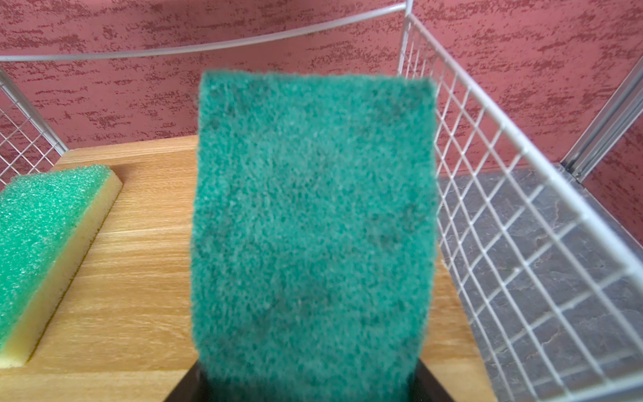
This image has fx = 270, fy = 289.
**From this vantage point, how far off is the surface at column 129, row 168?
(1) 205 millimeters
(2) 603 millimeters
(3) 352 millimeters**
1

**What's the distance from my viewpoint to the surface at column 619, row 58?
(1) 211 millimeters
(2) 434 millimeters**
2

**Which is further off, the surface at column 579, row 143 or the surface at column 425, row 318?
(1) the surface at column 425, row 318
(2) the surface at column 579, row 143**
2

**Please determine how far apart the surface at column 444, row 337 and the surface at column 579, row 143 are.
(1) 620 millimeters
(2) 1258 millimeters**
1

